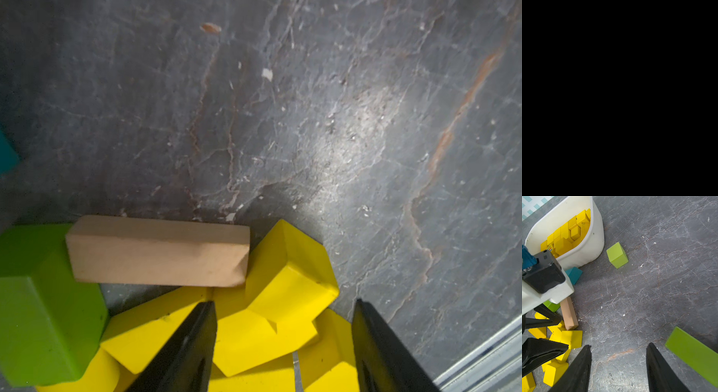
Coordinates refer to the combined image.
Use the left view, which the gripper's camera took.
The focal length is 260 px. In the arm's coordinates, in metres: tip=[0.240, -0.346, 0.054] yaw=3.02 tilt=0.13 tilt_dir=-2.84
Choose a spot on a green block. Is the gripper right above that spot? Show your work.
Green block: at (27, 303)
Going straight down, the gripper lands at: (278, 285)
Offset right in the picture ~ -0.093 m
Offset up in the picture ~ 0.007 m (measured in the arm's xy plane; from this camera angle, the point appears below the landing spot)
Picture right, in the arm's axes = (cos(yaw), sin(yaw)) = (cos(3.02), sin(3.02)) = (-0.993, 0.121)
Picture up, in the arm's axes = (-sin(yaw), cos(yaw)) = (-0.121, -0.993)
Move = offset right * picture right + offset up * picture up = -0.093 * (-0.993, 0.121) + 0.007 * (-0.121, -0.993) = (0.092, -0.018) m
Target = tip + move = (0.240, -0.346) + (0.092, -0.018) = (0.332, -0.364) m
Distance to move = sqrt(0.092**2 + (-0.018)**2) = 0.094 m
Lined up (within 0.02 m)? 0.094 >= 0.02, so no
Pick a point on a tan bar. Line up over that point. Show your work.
Tan bar: at (157, 250)
Going straight down, the gripper lands at: (278, 285)
Offset right in the picture ~ -0.049 m
Offset up in the picture ~ 0.014 m
Picture right, in the arm's axes = (cos(yaw), sin(yaw)) = (cos(3.02), sin(3.02)) = (-0.993, 0.121)
Picture up, in the arm's axes = (-sin(yaw), cos(yaw)) = (-0.121, -0.993)
Move = offset right * picture right + offset up * picture up = -0.049 * (-0.993, 0.121) + 0.014 * (-0.121, -0.993) = (0.047, -0.020) m
Target = tip + move = (0.240, -0.346) + (0.047, -0.020) = (0.287, -0.366) m
Distance to move = sqrt(0.047**2 + (-0.020)**2) = 0.051 m
Lined up before the move (within 0.02 m)? 0.051 >= 0.02, so no
